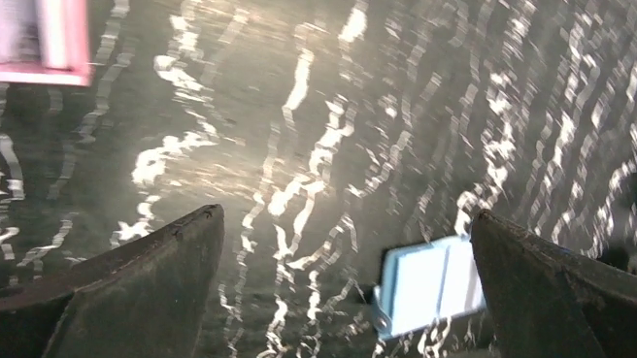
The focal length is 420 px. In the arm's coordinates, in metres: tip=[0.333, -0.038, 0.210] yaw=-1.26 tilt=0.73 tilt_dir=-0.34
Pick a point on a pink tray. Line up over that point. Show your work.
Pink tray: pixel (58, 76)
Where the gripper would land: (223, 114)
Offset right in the picture ≈ -0.091 m
Offset up in the picture ≈ 0.041 m
Picture right, in the arm's axes = (cos(yaw), sin(yaw)) = (cos(-1.26), sin(-1.26)) = (0.306, -0.952)
Picture up, in the arm's axes = (-sin(yaw), cos(yaw)) = (0.952, 0.306)
Move = offset right × picture right + offset up × picture up = -0.091 × (0.306, -0.952) + 0.041 × (0.952, 0.306) = (0.011, 0.099) m
Goal = tip + move = (0.333, -0.038) + (0.011, 0.099) = (0.344, 0.061) m
Distance to move = √(0.011² + 0.099²) = 0.100 m
Lined up before moving (within 0.02 m)? 0.100 ≥ 0.02, so no
